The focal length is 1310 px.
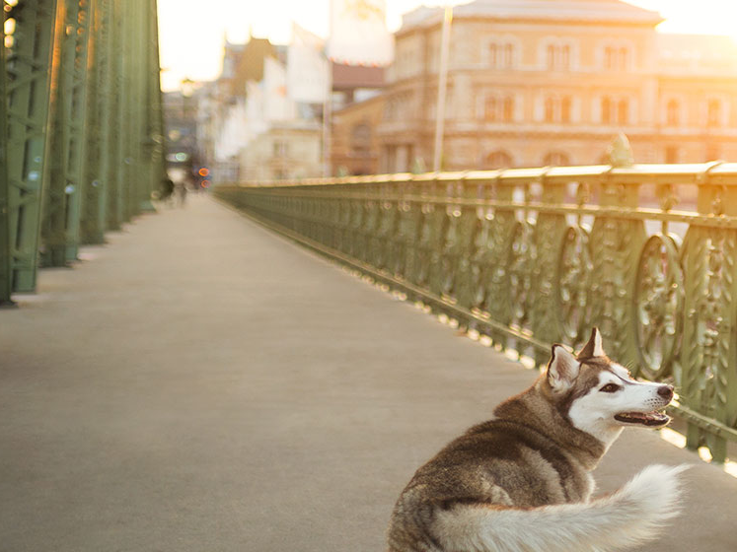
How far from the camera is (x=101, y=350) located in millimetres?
9749

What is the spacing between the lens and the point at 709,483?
5.25 meters

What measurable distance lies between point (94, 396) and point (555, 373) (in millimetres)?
3884

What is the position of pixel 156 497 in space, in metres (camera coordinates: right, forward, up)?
(-0.82, 5.16, -0.86)

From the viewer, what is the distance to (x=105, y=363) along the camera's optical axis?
29.7 ft

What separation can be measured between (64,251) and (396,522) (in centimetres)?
1534

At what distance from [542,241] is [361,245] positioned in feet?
29.1

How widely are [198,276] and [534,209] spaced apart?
9.10 meters

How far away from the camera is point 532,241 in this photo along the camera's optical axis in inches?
364

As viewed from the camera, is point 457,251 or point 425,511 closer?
point 425,511

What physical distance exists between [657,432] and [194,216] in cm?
4343

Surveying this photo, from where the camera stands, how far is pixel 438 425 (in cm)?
671

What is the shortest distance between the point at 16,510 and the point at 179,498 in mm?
596

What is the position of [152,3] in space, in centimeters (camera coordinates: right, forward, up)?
(-728, 4507, 925)

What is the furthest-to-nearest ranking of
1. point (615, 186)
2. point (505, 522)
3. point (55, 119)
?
point (55, 119) → point (615, 186) → point (505, 522)

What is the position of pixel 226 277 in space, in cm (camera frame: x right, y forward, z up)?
(-185, 1740, -2)

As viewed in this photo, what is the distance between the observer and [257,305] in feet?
44.3

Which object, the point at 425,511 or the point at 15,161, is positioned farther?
the point at 15,161

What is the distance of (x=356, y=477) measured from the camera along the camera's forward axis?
18.0 feet

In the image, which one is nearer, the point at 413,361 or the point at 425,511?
the point at 425,511

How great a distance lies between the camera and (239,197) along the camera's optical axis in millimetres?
57947

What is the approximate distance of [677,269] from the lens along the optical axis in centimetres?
615

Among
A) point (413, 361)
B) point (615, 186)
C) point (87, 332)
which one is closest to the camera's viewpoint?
point (615, 186)
